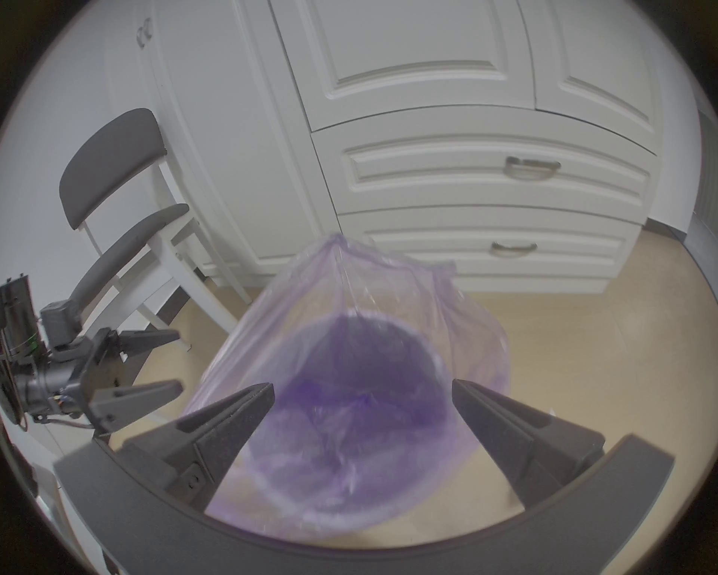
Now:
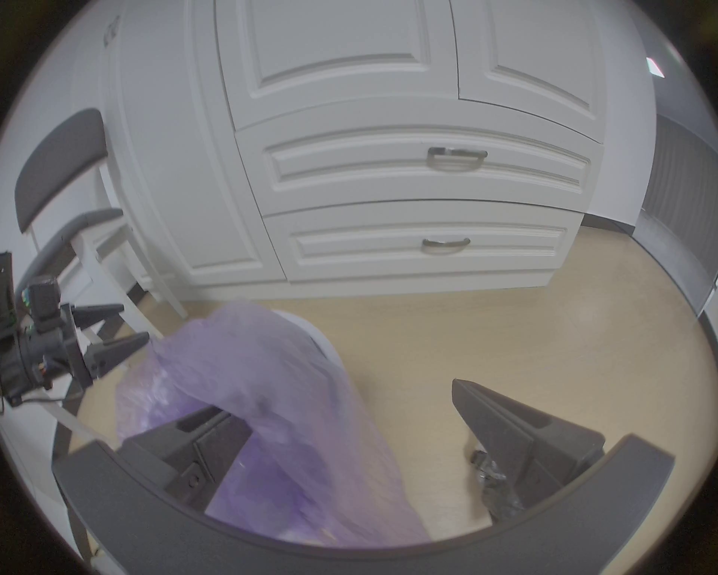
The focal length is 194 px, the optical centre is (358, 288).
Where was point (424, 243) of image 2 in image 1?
[493, 246]
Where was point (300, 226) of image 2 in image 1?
[374, 225]
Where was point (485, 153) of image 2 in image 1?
[558, 164]
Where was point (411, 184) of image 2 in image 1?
[487, 190]
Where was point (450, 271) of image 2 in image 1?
[514, 274]
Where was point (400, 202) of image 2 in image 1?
[475, 207]
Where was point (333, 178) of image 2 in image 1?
[412, 181]
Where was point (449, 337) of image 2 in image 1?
[508, 338]
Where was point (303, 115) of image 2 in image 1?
[383, 118]
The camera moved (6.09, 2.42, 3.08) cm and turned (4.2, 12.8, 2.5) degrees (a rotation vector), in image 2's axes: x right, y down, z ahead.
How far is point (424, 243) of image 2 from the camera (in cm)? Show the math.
In image 1: (493, 246)
Lens distortion: too large to triangulate
Estimated depth ≈ 39.8 cm
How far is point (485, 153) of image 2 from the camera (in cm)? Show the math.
In image 1: (558, 164)
Lens distortion: too large to triangulate
Estimated depth ≈ 25.8 cm
